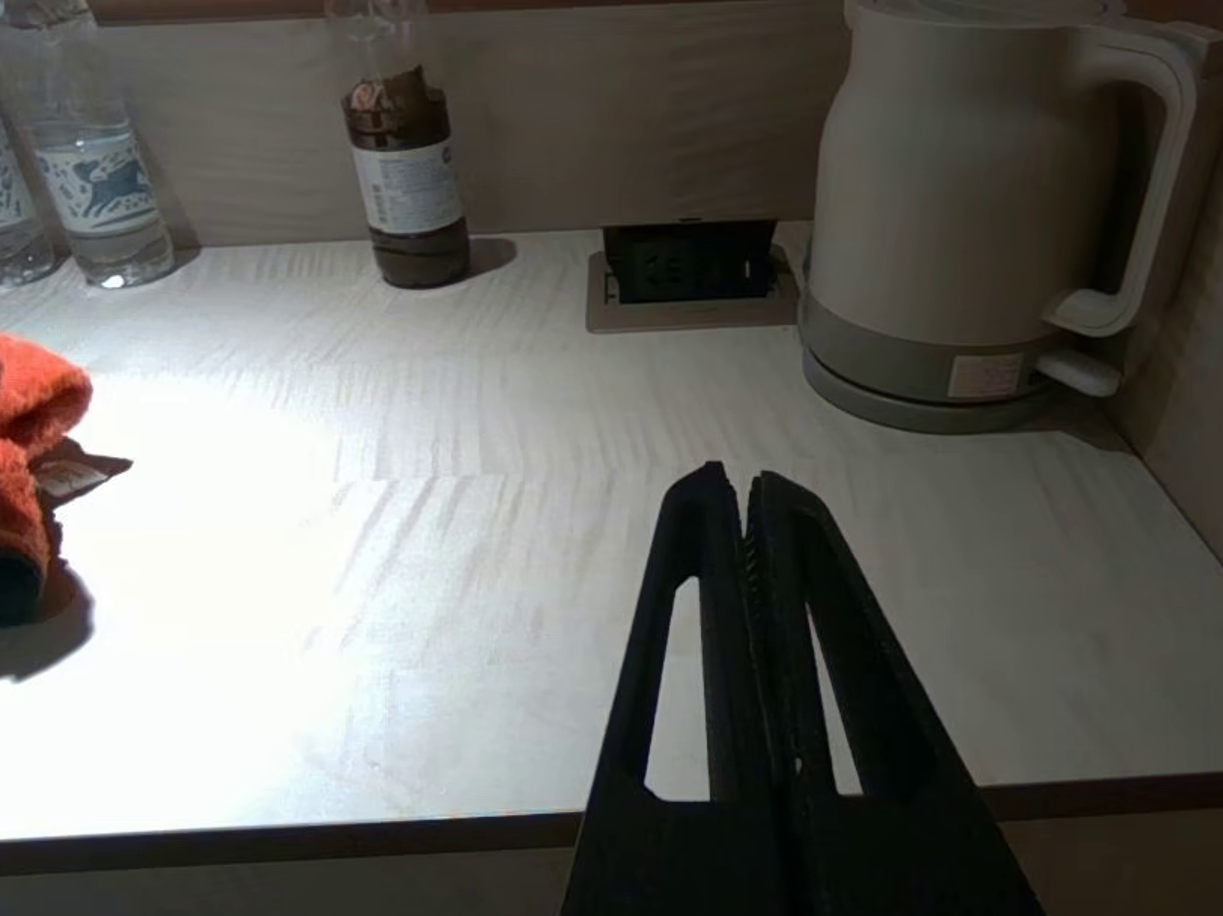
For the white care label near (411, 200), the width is 5.9 cm.
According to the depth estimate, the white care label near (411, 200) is 61.7 cm from the camera.
